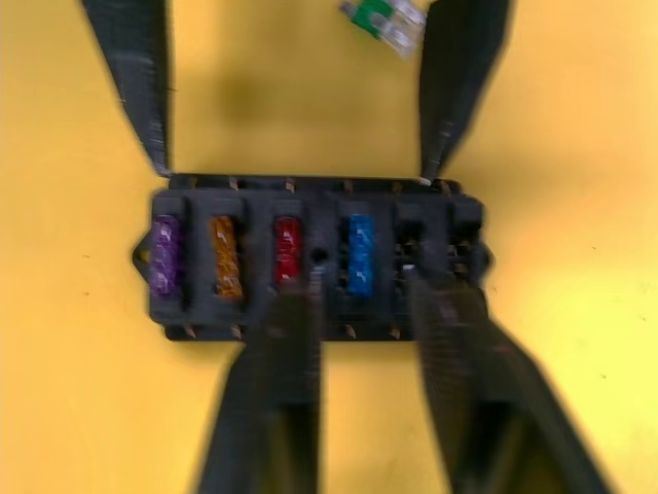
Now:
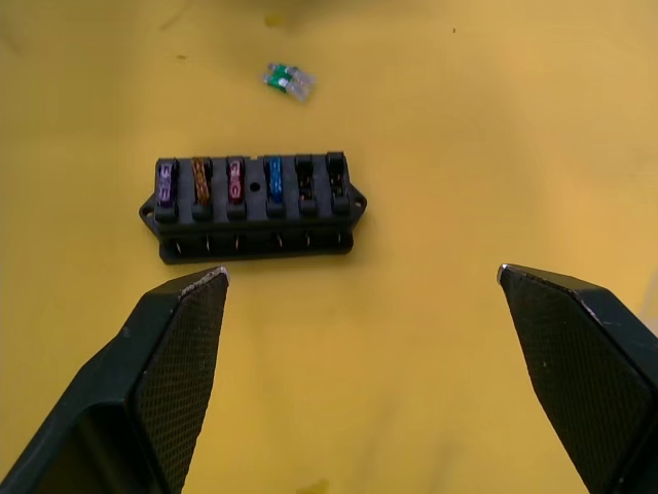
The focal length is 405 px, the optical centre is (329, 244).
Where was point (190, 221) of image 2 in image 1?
[208, 314]
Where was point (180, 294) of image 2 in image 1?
on the gripper
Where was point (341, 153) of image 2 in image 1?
[479, 208]
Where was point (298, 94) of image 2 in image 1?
[401, 43]
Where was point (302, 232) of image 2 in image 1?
[389, 328]
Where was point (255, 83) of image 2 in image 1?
[330, 19]
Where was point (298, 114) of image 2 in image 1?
[397, 85]
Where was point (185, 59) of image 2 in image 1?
out of view
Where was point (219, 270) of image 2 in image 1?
on the gripper
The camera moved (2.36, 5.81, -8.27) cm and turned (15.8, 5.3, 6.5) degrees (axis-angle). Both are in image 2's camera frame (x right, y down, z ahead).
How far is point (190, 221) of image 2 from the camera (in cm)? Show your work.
Same point in image 1: (208, 314)
Lens distortion: small
Corrected for the turn = (208, 314) rotated by (-15.8, -5.3, -6.5) degrees = (168, 461)
Parallax in y = 461 - 221 = 240 px
Pixels from centre = 461 - 244 = 217 px
Depth = (focal length * move down - pixels from centre * move ahead) / parallax = (405 * 5.81 - 217 * (-8.27)) / 240 = (2353.05 - (-1794.59)) / 240 = 4147.64 / 240 = 17.3 cm
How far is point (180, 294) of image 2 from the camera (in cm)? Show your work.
Same point in image 1: it moves with the camera, so can't triangulate
Estimated depth: about 7.5 cm
